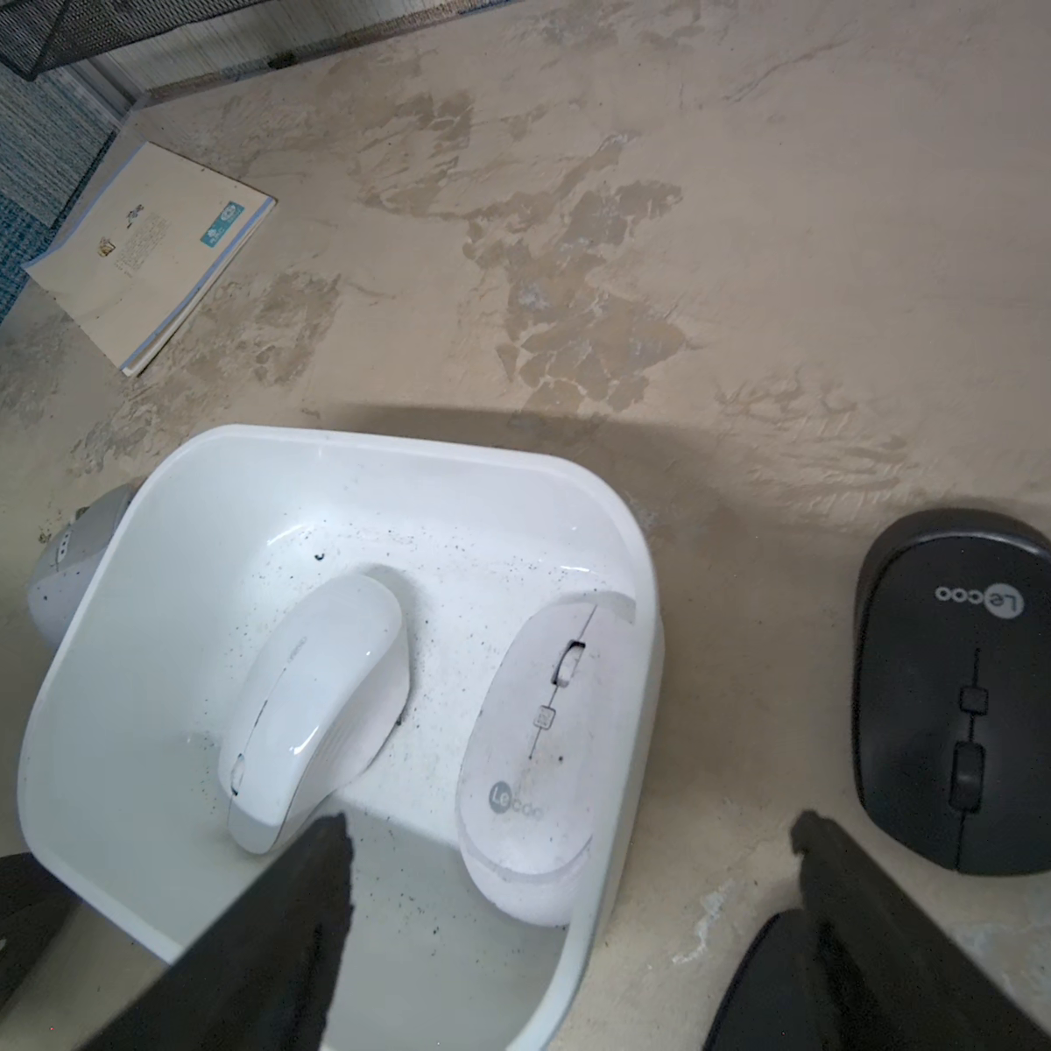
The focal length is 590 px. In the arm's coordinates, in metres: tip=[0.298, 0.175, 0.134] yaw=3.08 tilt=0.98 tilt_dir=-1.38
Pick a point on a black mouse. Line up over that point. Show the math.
Black mouse: pixel (976, 644)
Where the gripper would land: (701, 852)
Offset right in the image ≈ 0.086 m
Offset up in the image ≈ 0.049 m
Image right, in the arm's axes = (cos(yaw), sin(yaw)) = (cos(3.08), sin(3.08)) = (-0.998, 0.062)
Image up, in the arm's axes = (-sin(yaw), cos(yaw)) = (-0.062, -0.998)
Move = offset right × image right + offset up × image up = 0.086 × (-0.998, 0.062) + 0.049 × (-0.062, -0.998) = (-0.089, -0.044) m
Target = tip + move = (0.298, 0.175) + (-0.089, -0.044) = (0.209, 0.131) m
Distance to move = √((-0.089)² + (-0.044)²) = 0.099 m
Already lined up (within 0.02 m)? 0.099 ≥ 0.02, so no
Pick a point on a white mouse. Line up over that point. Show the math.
White mouse: pixel (327, 684)
Where the gripper would land: (701, 852)
Offset right in the image ≈ -0.142 m
Offset up in the image ≈ 0.054 m
Image right, in the arm's axes = (cos(yaw), sin(yaw)) = (cos(3.08), sin(3.08)) = (-0.998, 0.062)
Image up, in the arm's axes = (-sin(yaw), cos(yaw)) = (-0.062, -0.998)
Move = offset right × image right + offset up × image up = -0.142 × (-0.998, 0.062) + 0.054 × (-0.062, -0.998) = (0.138, -0.063) m
Target = tip + move = (0.298, 0.175) + (0.138, -0.063) = (0.436, 0.112) m
Distance to move = √(0.138² + (-0.063)²) = 0.152 m
Already lined up (within 0.02 m)? 0.152 ≥ 0.02, so no
